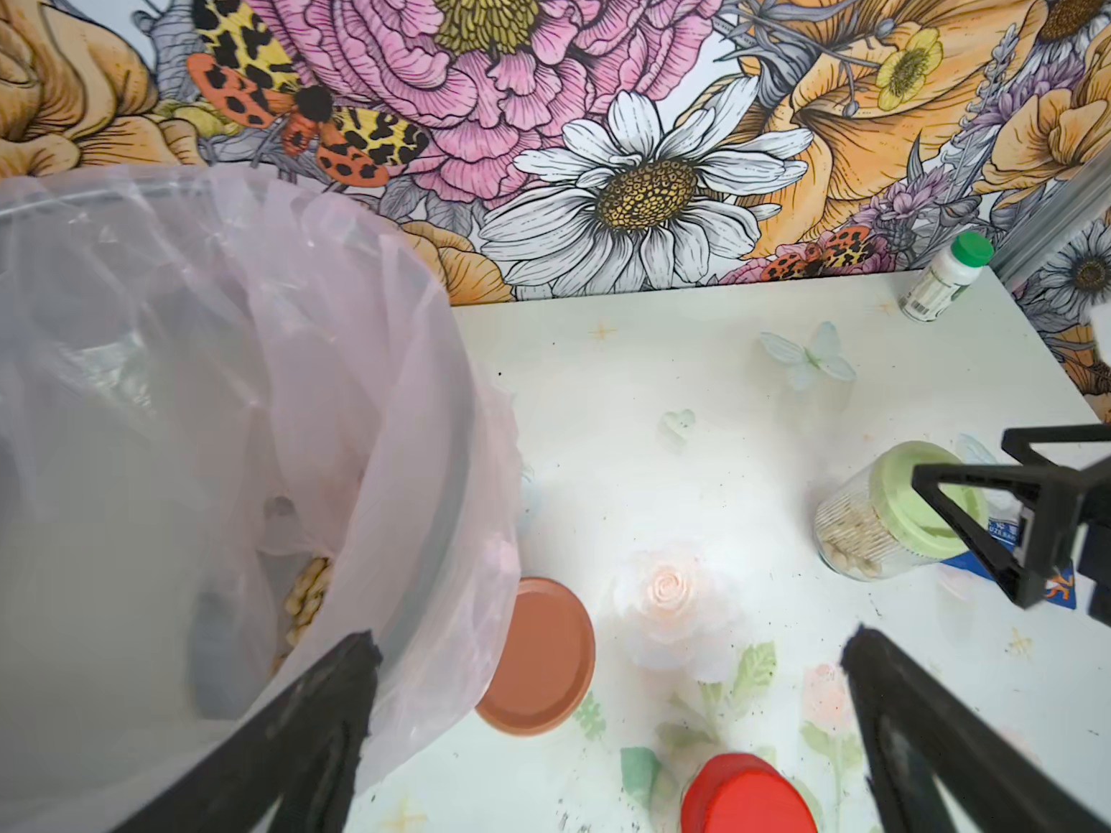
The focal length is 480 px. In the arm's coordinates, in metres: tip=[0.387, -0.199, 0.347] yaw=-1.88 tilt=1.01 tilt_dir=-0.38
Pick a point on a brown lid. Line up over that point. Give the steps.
Brown lid: at (536, 658)
Spot straight below the gripper: (577, 686)
Gap right in the image ≈ -0.024 m
Gap up in the image ≈ 0.014 m
Image right, in the arm's axes = (cos(yaw), sin(yaw)) = (cos(-1.88), sin(-1.88)) = (-0.304, -0.953)
Image up, in the arm's axes = (-sin(yaw), cos(yaw)) = (0.953, -0.304)
Move = gap right × image right + gap up × image up = -0.024 × (-0.304, -0.953) + 0.014 × (0.953, -0.304) = (0.021, 0.019) m
Goal = tip + move = (0.387, -0.199) + (0.021, 0.019) = (0.408, -0.180) m
Length of the move = √(0.021² + 0.019²) = 0.028 m
Lined up before moving (within 0.02 m)? 0.028 ≥ 0.02, so no
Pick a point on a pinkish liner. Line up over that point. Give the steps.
Pinkish liner: at (169, 418)
Spot straight below the gripper: (577, 686)
Gap right in the image ≈ -0.223 m
Gap up in the image ≈ 0.114 m
Image right, in the arm's axes = (cos(yaw), sin(yaw)) = (cos(-1.88), sin(-1.88)) = (-0.304, -0.953)
Image up, in the arm's axes = (-sin(yaw), cos(yaw)) = (0.953, -0.304)
Move = gap right × image right + gap up × image up = -0.223 × (-0.304, -0.953) + 0.114 × (0.953, -0.304) = (0.176, 0.178) m
Goal = tip + move = (0.387, -0.199) + (0.176, 0.178) = (0.563, -0.021) m
Length of the move = √(0.176² + 0.178²) = 0.250 m
Lined up before moving (within 0.02 m)? 0.250 ≥ 0.02, so no
